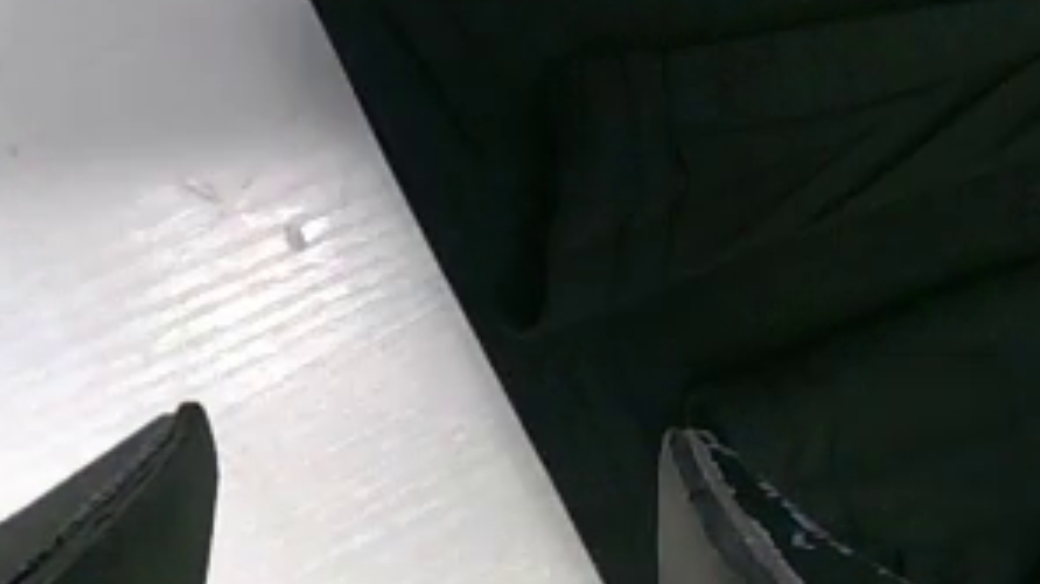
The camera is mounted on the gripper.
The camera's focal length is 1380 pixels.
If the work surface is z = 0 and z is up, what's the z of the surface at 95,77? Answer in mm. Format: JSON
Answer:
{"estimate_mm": 0}
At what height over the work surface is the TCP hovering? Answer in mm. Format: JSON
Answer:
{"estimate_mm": 66}
